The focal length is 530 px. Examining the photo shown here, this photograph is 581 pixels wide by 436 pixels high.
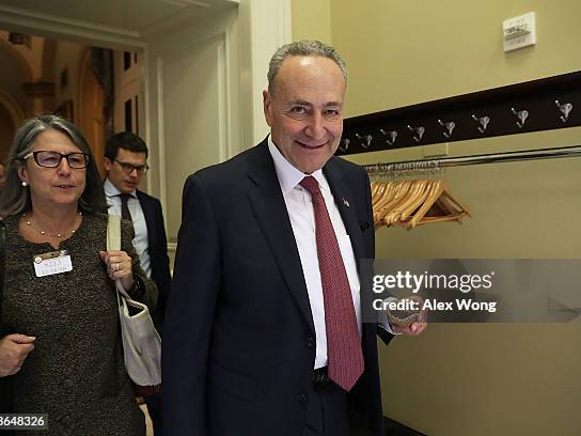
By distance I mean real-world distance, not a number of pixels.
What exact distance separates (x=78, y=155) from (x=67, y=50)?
6581mm

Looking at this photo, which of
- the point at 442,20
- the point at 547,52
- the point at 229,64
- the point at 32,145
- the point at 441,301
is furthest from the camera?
the point at 229,64

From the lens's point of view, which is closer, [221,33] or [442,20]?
[442,20]

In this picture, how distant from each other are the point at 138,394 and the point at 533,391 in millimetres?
1432

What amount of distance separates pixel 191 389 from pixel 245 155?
0.55 m

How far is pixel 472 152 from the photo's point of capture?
212 centimetres

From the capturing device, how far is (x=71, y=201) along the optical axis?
1.37 meters

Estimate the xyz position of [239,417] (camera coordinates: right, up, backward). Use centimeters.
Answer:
(-11, -44, -118)

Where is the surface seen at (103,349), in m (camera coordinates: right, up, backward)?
(-0.48, -0.34, -1.36)

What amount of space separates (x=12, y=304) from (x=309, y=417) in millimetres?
746

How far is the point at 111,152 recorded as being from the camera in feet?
8.44

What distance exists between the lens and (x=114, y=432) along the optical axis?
1362mm

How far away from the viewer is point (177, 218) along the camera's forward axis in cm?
302

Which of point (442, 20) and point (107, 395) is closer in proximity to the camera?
point (107, 395)

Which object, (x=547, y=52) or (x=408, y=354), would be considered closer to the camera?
(x=547, y=52)

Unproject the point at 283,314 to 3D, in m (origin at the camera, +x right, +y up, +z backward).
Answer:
(-0.01, -0.21, -1.13)

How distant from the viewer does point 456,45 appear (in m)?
2.17

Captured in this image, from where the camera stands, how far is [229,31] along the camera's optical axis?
2.63 metres

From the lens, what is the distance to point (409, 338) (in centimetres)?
246

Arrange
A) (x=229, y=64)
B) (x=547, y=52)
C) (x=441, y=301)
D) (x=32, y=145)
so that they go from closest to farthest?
(x=441, y=301)
(x=32, y=145)
(x=547, y=52)
(x=229, y=64)

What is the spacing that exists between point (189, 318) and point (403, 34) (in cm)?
180

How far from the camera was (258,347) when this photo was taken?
3.79 feet

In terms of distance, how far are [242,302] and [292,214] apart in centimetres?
24
